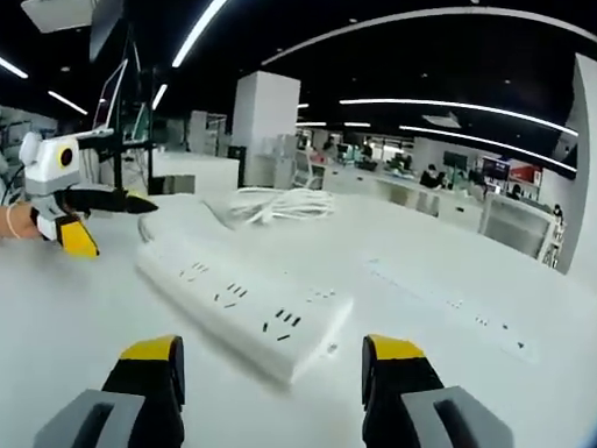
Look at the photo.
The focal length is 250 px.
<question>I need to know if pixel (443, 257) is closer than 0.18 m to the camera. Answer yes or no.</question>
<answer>no</answer>
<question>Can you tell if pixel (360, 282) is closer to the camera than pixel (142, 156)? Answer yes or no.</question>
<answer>yes</answer>
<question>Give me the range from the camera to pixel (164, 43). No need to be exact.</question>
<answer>approximately 2.8 m</answer>
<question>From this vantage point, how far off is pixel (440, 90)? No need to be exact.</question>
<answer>approximately 3.4 m</answer>
